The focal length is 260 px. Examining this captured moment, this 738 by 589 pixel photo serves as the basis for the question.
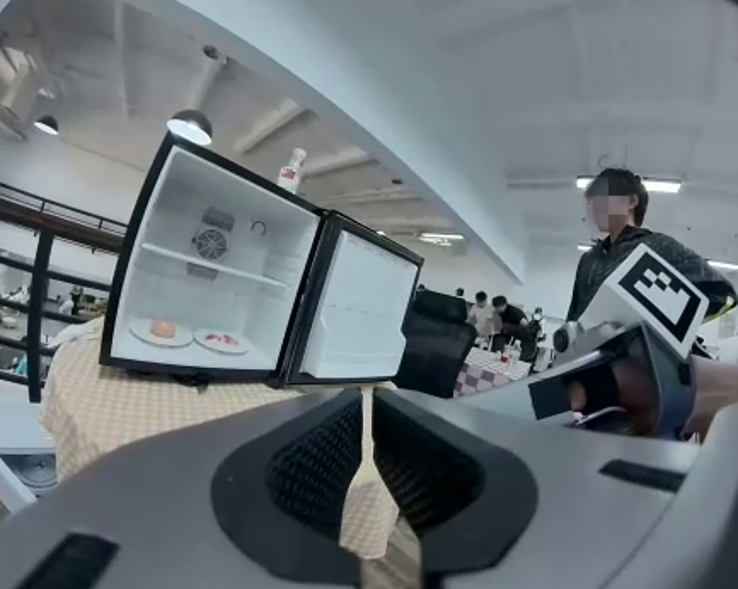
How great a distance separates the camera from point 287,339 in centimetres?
65.5

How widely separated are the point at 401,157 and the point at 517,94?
1.893 m

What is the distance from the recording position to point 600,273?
727 millimetres

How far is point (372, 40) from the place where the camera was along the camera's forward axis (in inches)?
57.92

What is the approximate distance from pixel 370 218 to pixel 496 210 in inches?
103.19

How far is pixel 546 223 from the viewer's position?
4.815 metres

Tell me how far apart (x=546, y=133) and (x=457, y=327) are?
3147 mm

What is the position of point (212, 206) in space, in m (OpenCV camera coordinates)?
(-0.436, -0.234, 0.618)

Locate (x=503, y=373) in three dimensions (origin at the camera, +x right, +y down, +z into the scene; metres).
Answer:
(0.845, 0.518, 1.521)

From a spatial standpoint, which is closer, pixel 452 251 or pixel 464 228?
pixel 464 228

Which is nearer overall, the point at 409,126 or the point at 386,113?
the point at 386,113

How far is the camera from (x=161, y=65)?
6.930 feet

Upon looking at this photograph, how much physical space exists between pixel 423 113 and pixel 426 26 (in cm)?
94.7

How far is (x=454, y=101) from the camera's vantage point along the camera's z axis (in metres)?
2.415

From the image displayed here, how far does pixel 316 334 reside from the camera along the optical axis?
65.5 centimetres

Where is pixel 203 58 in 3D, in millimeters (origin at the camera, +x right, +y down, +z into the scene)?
(-2174, -2986, 2150)

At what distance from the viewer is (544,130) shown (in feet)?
8.534

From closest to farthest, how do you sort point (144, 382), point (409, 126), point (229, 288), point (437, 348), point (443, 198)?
point (144, 382) → point (229, 288) → point (437, 348) → point (409, 126) → point (443, 198)

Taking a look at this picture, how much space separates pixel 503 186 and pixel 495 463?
479.8cm

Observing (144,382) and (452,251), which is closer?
(144,382)

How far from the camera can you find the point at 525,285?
5.566 m

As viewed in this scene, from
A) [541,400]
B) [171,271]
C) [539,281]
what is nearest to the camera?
[541,400]

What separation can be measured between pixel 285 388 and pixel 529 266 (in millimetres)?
6473
